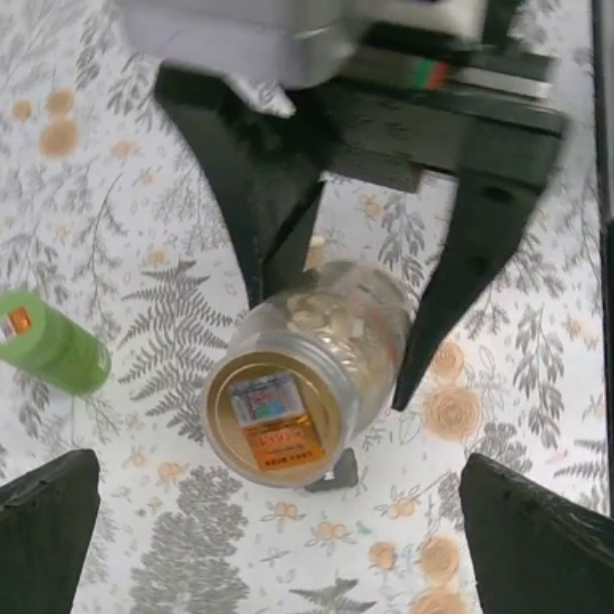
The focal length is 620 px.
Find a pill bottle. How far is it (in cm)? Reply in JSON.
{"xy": [303, 378], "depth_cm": 15.2}
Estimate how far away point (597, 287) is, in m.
0.468
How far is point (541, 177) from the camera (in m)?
0.135
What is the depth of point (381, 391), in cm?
18.7
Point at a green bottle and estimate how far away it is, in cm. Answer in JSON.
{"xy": [23, 330], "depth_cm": 41.4}
